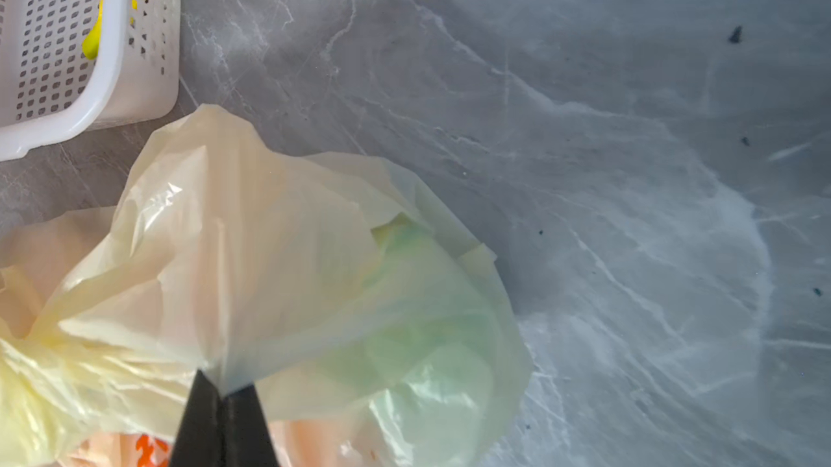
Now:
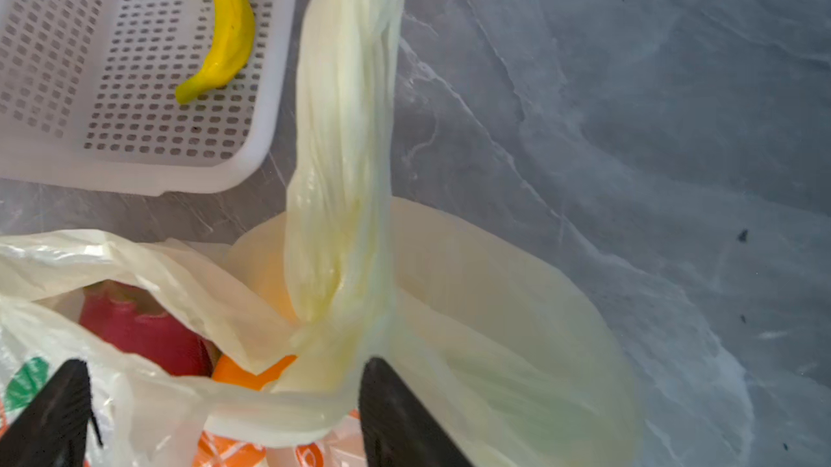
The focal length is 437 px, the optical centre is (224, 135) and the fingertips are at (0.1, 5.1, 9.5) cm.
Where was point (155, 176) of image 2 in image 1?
[16, 136]
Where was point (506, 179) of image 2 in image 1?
[437, 46]
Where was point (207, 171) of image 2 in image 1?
[63, 115]
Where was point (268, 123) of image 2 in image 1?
[114, 44]
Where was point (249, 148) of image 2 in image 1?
[98, 77]
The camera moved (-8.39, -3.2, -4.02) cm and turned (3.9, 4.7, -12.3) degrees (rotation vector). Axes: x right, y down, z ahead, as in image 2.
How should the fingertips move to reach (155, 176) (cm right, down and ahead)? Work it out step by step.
Match in image 1: (16, 136)
Lens distortion: small
With the camera's turn undone = (16, 136) rotated by (-3.9, -4.7, 12.3) degrees = (-28, 116)
Shift in x = -28 - 155 = -183 px
Pixels from centre = -28 - 224 = -252 px
Depth = (focal length × move right - pixels from centre × move ahead) / shift = (437 × (-8.39) - (-252) × (-4.02)) / (-183) = (-3666.43 - 1013.04) / (-183) = -4679.47 / (-183) = 25.6 cm
Right of the camera = (x - centre x) × depth / focal length = (155 - 224) × 25.6 / 437 = -4.0 cm
Down from the camera = (y - centre y) × depth / focal length = (176 - 135) × 25.6 / 437 = 2.4 cm
From the fingertips = (right, down, depth) - fingertips = (-4.0, 2.4, 25.6) - (0.1, 5.1, 9.5) = (-4.1, -2.7, 16.1) cm
Between the fingers? no
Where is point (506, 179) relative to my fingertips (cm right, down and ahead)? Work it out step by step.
Match in image 1: (437, 46)
Lens distortion: small
With the camera's turn undone = (437, 46) rotated by (-3.9, -4.7, 12.3) degrees = (403, 120)
Shift in x = 403 - 506 = -103 px
Pixels from centre = 403 - 224 = 179 px
Depth = (focal length × move right - pixels from centre × move ahead) / shift = (437 × (-8.39) - 179 × (-4.02)) / (-103) = (-3666.43 - (-719.58)) / (-103) = -2946.85 / (-103) = 28.6 cm
Right of the camera = (x - centre x) × depth / focal length = (506 - 224) × 28.6 / 437 = 18.5 cm
Down from the camera = (y - centre y) × depth / focal length = (179 - 135) × 28.6 / 437 = 2.9 cm
From the fingertips = (right, down, depth) - fingertips = (18.5, 2.9, 28.6) - (0.1, 5.1, 9.5) = (18.4, -2.2, 19.1) cm
Between the fingers? no
